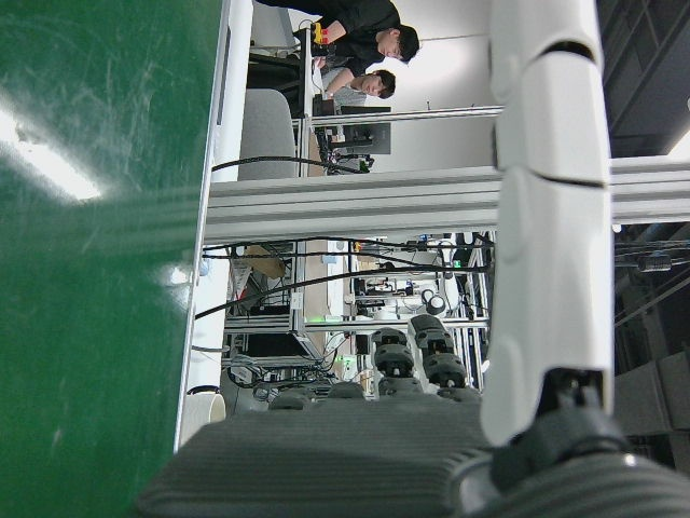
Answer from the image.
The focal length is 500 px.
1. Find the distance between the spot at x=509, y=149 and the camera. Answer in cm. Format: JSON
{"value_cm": 7.3}
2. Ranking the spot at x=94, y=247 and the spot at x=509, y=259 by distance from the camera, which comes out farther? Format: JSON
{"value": "spot at x=94, y=247"}
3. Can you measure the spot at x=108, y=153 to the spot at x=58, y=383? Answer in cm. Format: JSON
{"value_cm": 10.7}
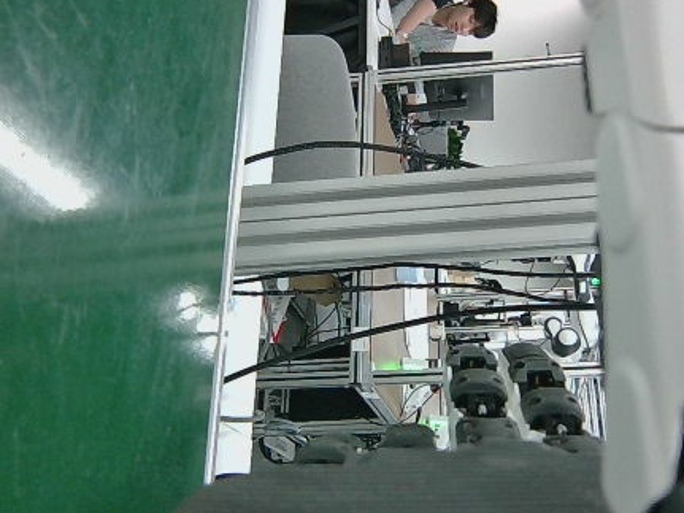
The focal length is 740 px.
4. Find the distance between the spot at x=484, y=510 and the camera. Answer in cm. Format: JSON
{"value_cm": 11.1}
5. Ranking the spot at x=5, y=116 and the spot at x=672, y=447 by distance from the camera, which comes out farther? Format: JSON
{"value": "spot at x=5, y=116"}
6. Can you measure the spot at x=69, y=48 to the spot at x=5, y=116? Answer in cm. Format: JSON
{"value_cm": 4.1}
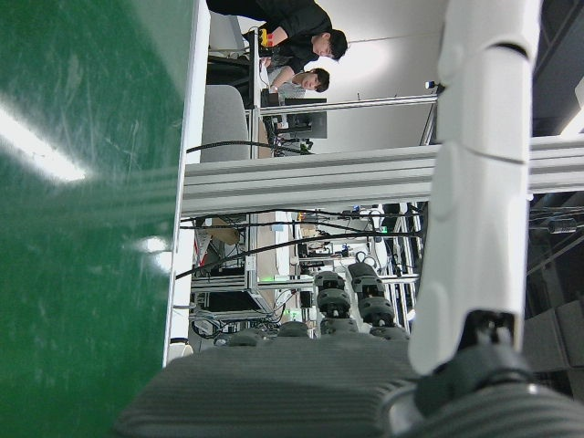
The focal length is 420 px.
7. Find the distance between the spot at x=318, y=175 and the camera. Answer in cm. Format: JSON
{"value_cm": 51.2}
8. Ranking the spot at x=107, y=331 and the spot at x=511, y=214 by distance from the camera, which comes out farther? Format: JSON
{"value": "spot at x=107, y=331"}
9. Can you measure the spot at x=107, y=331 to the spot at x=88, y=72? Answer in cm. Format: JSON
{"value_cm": 13.7}
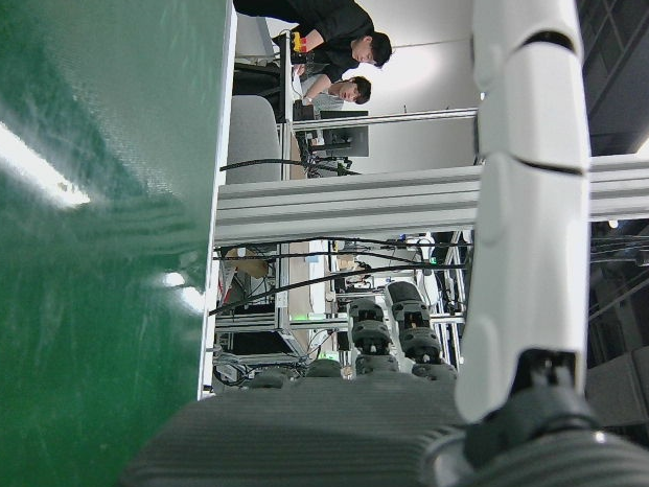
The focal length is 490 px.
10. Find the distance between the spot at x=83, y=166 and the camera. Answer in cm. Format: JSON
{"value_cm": 18.5}
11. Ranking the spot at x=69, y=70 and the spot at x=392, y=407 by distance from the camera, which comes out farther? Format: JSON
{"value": "spot at x=69, y=70"}
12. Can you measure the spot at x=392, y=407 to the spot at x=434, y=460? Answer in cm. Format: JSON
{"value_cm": 1.7}
